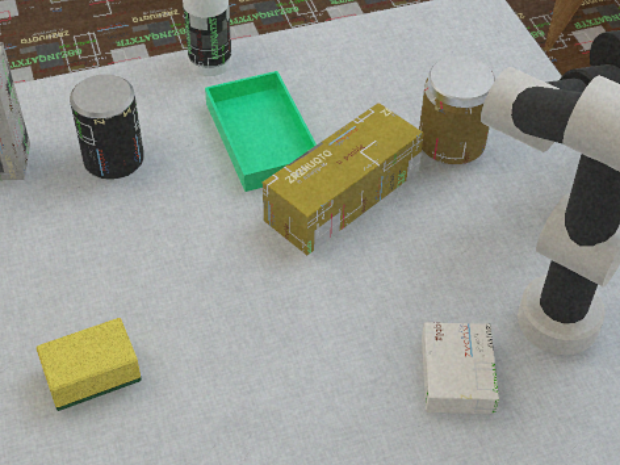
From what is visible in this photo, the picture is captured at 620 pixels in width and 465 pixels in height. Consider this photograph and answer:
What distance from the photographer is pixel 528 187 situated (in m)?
1.236

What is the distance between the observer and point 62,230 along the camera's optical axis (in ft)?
3.879

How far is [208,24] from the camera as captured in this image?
50.86 inches

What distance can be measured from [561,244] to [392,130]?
0.294 metres

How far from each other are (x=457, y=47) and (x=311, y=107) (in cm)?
23.5

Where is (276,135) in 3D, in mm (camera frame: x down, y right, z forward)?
(-121, -42, 1283)

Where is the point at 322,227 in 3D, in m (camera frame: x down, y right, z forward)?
(-0.005, 0.014, 1.150)

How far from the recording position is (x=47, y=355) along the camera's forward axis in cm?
102.4

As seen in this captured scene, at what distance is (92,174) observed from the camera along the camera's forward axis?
4.040ft

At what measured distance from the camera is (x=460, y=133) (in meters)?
1.210

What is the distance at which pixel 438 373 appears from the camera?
103.0cm

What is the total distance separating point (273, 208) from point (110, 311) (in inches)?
8.42

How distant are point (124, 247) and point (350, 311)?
10.64 inches

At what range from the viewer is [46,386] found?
104.8 cm

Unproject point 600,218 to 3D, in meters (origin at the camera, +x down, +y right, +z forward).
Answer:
(-0.013, 0.265, 0.931)

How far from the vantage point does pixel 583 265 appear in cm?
97.5
